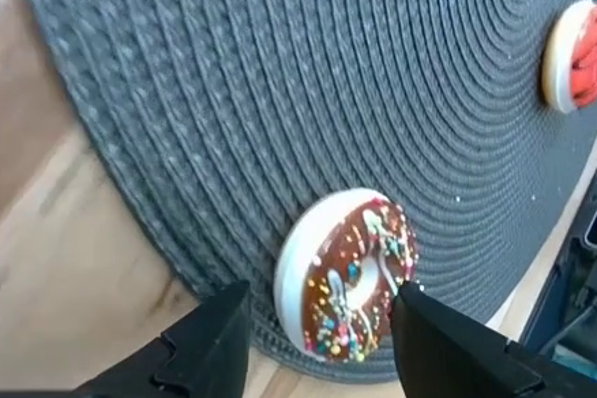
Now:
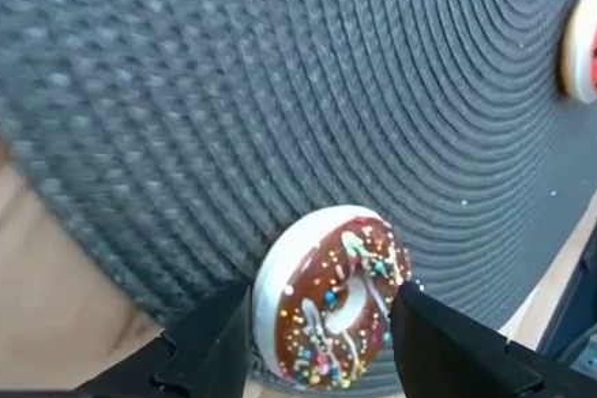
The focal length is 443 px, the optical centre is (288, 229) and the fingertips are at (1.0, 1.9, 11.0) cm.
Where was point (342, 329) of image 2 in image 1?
[358, 306]
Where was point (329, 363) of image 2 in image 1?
[348, 334]
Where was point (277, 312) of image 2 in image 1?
[304, 283]
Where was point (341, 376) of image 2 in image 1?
[357, 349]
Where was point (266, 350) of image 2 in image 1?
[292, 321]
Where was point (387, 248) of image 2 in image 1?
[400, 230]
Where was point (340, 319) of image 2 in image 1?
[356, 295]
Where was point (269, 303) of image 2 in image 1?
[295, 275]
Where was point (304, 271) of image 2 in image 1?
[331, 244]
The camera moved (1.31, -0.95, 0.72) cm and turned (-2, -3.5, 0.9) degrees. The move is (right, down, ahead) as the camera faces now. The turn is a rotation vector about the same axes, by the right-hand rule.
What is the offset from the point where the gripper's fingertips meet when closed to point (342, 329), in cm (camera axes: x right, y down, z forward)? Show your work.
Same point in image 1: (358, 306)
Lens distortion: small
Corrected for the turn = (358, 306) rotated by (2, 3.5, -0.9) degrees = (387, 290)
Shift in x = 387 - 342 = 45 px
Pixels from centre = 387 - 288 = 99 px
Depth = (focal length × move right - pixels from centre × move ahead) / shift = (443 × 1.31 - 99 × 0.72) / 45 = (580.33 - 71.28) / 45 = 509.05 / 45 = 11.3 cm
Right of the camera = (x - centre x) × depth / focal length = (342 - 288) × 11.3 / 443 = 1.4 cm
Down from the camera = (y - centre y) × depth / focal length = (329 - 229) × 11.3 / 443 = 2.6 cm
From the fingertips = (right, down, depth) - fingertips = (1.4, 2.6, 11.3) - (1.0, 1.9, 11.0) = (0.4, 0.7, 0.3) cm
Between the fingers? yes
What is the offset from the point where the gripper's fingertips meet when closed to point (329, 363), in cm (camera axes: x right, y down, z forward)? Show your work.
Same point in image 1: (348, 334)
Lens distortion: small
Corrected for the turn = (348, 334) rotated by (2, 3.5, -0.9) degrees = (377, 318)
Shift in x = 377 - 329 = 48 px
Pixels from centre = 377 - 288 = 89 px
Depth = (focal length × move right - pixels from centre × move ahead) / shift = (443 × 1.31 - 89 × 0.72) / 48 = (580.33 - 64.08) / 48 = 516.25 / 48 = 10.8 cm
Right of the camera = (x - centre x) × depth / focal length = (329 - 288) × 10.8 / 443 = 1.0 cm
Down from the camera = (y - centre y) × depth / focal length = (363 - 229) × 10.8 / 443 = 3.3 cm
From the fingertips = (right, down, depth) - fingertips = (1.0, 3.3, 10.8) - (1.0, 1.9, 11.0) = (0.0, 1.4, -0.2) cm
Between the fingers? maybe
